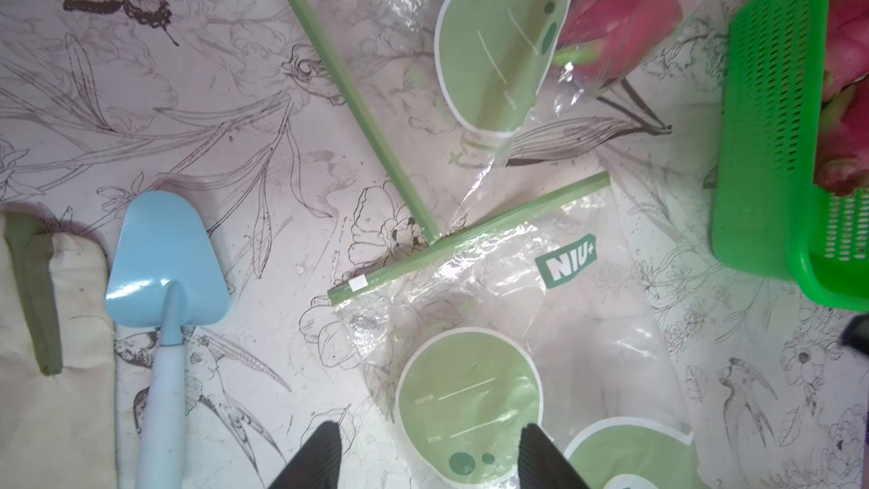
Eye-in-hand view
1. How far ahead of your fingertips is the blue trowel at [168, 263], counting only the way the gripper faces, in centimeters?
13.0 centimeters
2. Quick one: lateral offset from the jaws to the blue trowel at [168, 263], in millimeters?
left 179 millimeters
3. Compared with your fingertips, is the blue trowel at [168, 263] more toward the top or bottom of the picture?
top
